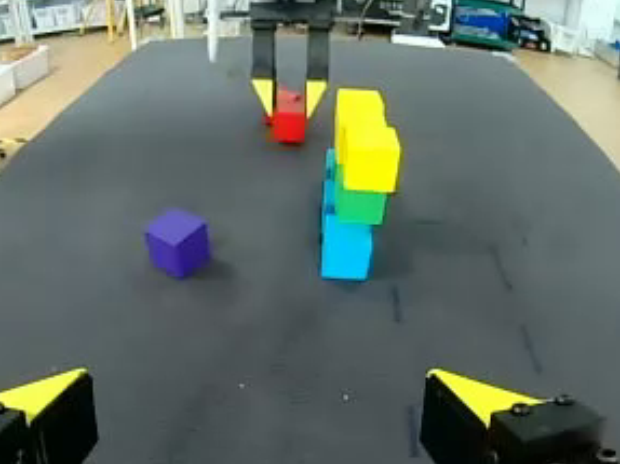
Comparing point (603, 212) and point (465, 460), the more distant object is point (603, 212).
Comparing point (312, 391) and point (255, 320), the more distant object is point (255, 320).
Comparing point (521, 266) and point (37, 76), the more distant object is point (37, 76).
